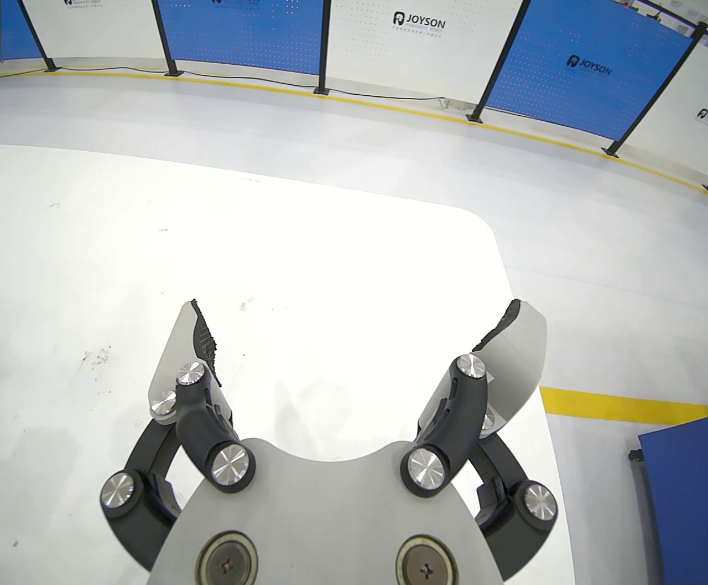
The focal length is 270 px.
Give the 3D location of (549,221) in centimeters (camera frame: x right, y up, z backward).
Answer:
(130.9, 41.9, -155.2)

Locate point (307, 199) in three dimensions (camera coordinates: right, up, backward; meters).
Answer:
(-0.045, 0.126, -0.375)

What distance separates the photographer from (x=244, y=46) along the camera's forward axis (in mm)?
2064

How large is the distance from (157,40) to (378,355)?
3288mm

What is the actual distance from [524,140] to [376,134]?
138.6 cm

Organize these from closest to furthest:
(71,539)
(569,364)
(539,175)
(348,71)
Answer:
(71,539)
(569,364)
(539,175)
(348,71)

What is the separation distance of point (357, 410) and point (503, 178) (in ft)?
6.914

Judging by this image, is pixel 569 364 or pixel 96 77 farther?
pixel 96 77

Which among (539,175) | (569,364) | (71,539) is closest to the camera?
(71,539)

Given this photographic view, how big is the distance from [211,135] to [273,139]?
1.306 feet

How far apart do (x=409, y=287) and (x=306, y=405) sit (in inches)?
6.38

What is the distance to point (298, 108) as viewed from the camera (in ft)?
6.619

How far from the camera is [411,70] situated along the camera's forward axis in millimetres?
2071

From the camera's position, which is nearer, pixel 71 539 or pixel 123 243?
pixel 71 539

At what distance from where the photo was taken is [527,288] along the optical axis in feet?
4.050

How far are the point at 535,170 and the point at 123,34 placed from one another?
3615mm

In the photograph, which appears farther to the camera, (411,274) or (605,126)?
(605,126)

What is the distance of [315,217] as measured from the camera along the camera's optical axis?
1.161 ft

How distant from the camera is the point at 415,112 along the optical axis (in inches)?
87.33

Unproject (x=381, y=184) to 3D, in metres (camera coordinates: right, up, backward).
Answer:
(0.250, 0.606, -1.533)

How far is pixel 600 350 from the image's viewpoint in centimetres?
108.2

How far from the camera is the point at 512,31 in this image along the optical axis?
1794mm

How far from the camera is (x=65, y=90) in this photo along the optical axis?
6.565 ft
